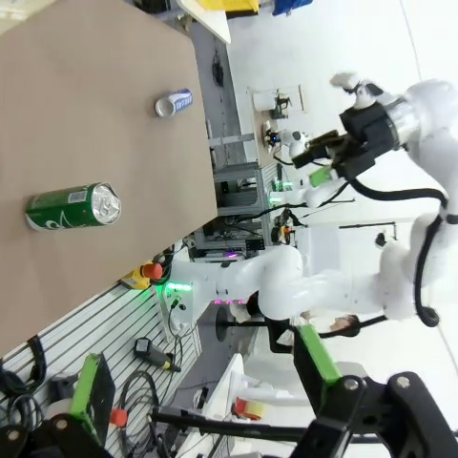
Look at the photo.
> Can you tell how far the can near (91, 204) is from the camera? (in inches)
about 14.9 inches
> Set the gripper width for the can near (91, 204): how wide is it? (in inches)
about 1.8 inches
